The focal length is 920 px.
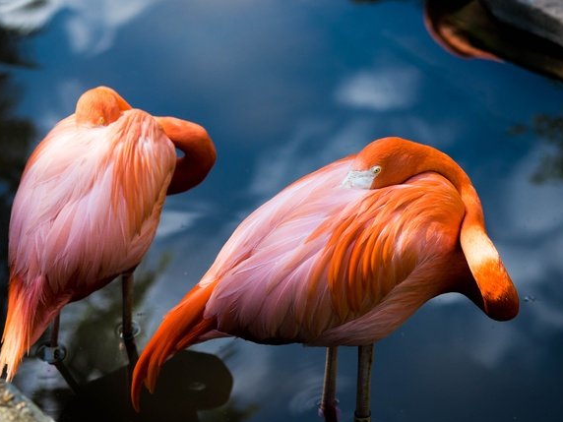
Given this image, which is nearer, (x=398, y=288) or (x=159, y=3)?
(x=398, y=288)

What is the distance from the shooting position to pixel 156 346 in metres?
2.30

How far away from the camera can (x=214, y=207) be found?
3.40 metres

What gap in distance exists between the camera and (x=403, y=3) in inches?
175

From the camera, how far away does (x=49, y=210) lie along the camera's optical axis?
253 cm

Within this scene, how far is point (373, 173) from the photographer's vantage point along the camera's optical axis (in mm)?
2432

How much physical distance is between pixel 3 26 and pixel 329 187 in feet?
8.33

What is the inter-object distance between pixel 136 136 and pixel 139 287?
624 mm

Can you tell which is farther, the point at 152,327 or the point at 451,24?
the point at 451,24

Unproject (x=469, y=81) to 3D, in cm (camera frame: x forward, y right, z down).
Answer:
(399, 82, -56)

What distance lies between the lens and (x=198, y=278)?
10.2 feet

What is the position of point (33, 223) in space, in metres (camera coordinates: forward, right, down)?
(2.53, -0.68, 0.04)

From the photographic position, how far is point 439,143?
3.65 m

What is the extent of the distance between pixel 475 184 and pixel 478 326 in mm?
685

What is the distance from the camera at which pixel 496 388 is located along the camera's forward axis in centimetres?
276

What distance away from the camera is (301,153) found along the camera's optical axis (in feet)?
11.9

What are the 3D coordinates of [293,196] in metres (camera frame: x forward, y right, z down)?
(2.48, 0.03, -0.04)

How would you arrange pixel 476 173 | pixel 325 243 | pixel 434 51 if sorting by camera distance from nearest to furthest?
pixel 325 243
pixel 476 173
pixel 434 51

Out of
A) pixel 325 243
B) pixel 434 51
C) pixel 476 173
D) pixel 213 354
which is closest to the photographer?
pixel 325 243

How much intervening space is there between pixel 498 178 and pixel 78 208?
5.53ft

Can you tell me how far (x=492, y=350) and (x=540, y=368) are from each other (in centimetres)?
15

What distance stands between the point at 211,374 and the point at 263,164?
1.04 m

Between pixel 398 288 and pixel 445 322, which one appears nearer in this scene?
pixel 398 288
